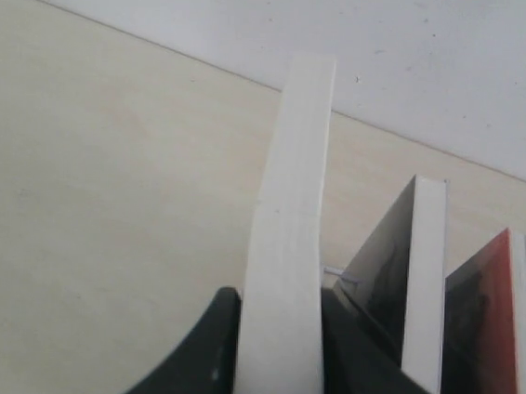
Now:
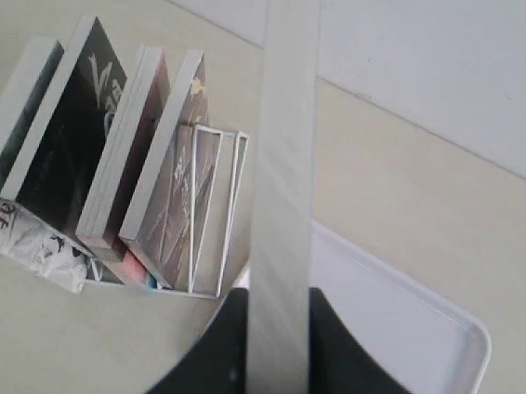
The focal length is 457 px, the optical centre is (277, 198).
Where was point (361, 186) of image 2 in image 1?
out of view
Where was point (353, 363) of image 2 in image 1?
on the gripper
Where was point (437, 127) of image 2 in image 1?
out of view
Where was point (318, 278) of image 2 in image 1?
out of view
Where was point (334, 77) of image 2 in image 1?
out of view
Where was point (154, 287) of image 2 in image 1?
out of view
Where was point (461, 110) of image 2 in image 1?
out of view
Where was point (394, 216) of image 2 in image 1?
out of view
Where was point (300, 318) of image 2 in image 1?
moved
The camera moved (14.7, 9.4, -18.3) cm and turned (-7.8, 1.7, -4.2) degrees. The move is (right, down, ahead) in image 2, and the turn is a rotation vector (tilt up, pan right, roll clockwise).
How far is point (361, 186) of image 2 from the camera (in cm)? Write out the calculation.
Same point in image 1: out of view, so can't triangulate
Depth ≈ 53.9 cm
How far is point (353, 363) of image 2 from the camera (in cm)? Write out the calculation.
Same point in image 1: it moves with the camera, so can't triangulate
Depth ≈ 8.1 cm
